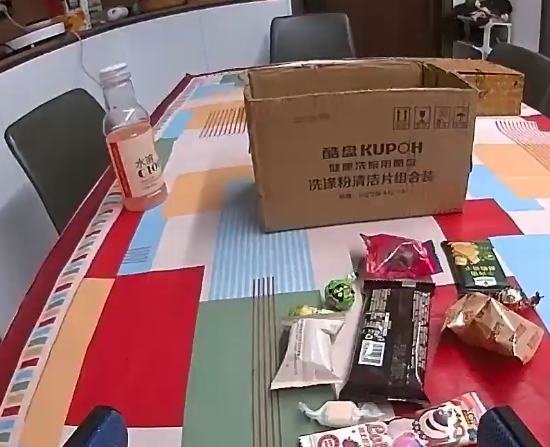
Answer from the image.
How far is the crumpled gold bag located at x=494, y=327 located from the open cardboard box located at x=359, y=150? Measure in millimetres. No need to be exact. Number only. 216
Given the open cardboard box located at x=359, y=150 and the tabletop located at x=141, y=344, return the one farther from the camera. open cardboard box
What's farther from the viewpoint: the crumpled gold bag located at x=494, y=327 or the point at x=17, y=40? point at x=17, y=40
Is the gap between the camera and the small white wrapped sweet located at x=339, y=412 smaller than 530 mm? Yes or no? Yes
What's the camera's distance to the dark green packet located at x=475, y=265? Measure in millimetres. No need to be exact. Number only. 362
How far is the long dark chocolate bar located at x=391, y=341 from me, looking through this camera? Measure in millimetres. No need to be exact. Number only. 295
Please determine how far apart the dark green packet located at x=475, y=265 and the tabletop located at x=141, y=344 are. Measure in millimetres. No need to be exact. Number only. 308
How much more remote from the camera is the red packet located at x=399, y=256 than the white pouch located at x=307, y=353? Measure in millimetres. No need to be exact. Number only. 88
